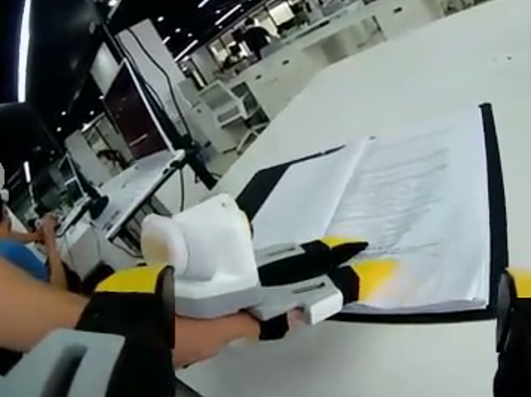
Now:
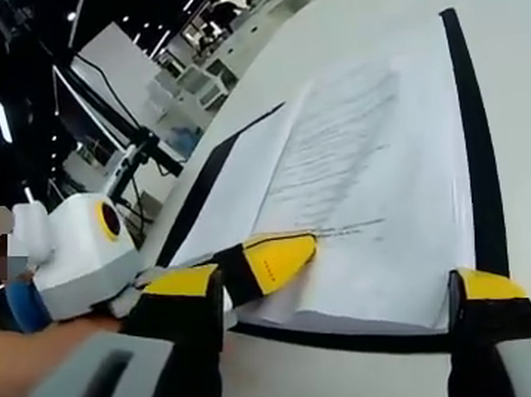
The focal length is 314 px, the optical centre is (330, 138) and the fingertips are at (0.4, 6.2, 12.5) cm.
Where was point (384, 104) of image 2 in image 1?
[438, 170]
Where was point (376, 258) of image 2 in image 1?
[431, 266]
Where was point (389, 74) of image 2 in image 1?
[441, 149]
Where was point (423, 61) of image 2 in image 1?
[467, 143]
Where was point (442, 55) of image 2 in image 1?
[479, 141]
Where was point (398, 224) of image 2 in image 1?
[448, 247]
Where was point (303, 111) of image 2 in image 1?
[363, 162]
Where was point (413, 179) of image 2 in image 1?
[456, 224]
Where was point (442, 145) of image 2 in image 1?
[476, 205]
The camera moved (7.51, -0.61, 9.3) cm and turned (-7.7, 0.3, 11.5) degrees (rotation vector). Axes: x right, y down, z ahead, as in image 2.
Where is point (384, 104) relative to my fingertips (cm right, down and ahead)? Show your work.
Match in image 1: (438, 170)
Lens distortion: too large to triangulate
Depth ≈ 24.7 cm
Right of the camera = (x − centre x) × depth ÷ focal length = (384 − 330) × 24.7 ÷ 314 = 4.2 cm
Down from the camera = (y − centre y) × depth ÷ focal length = (104 − 138) × 24.7 ÷ 314 = -2.7 cm
Offset = (right, down, depth) − fingertips = (4.2, -2.7, 24.7) − (0.4, 6.2, 12.5) = (3.8, -8.9, 12.2) cm
Between the fingers? no
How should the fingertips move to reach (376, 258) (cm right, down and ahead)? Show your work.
Match in image 1: (431, 266)
Lens distortion: too large to triangulate
Depth ≈ 15.2 cm
Right of the camera ≈ 2.3 cm
Down from the camera ≈ 6.2 cm
Offset = (right, down, depth) − fingertips = (2.3, 6.2, 15.2) − (0.4, 6.2, 12.5) = (1.9, 0.0, 2.7) cm
Between the fingers? no
